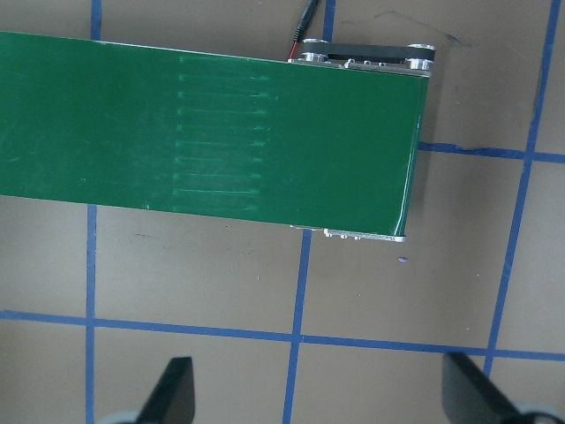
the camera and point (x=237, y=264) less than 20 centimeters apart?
Nope.
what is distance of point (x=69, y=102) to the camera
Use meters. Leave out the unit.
0.372
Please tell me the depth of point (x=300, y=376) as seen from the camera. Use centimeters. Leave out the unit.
49.8
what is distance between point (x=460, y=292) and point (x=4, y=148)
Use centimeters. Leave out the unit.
50.3
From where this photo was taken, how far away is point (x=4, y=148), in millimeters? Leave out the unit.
378
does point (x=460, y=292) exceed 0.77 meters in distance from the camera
Nope.
